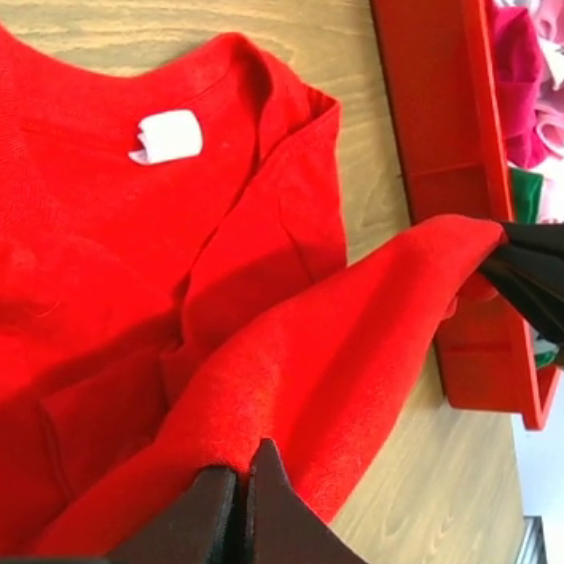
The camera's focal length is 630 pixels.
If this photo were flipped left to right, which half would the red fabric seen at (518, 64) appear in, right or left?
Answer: left
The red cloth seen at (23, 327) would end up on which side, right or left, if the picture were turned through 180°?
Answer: right
